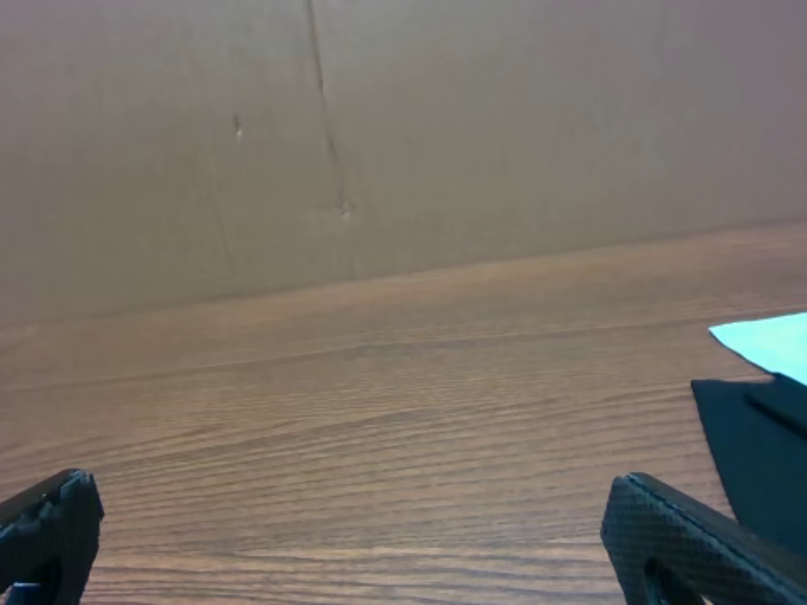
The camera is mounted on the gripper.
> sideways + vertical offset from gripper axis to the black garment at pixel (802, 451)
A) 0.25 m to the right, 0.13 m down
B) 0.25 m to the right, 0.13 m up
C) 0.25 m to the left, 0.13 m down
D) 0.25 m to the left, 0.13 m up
A) 0.25 m to the right, 0.13 m down
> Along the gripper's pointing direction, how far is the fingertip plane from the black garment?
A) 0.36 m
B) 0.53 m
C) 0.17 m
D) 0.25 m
C) 0.17 m
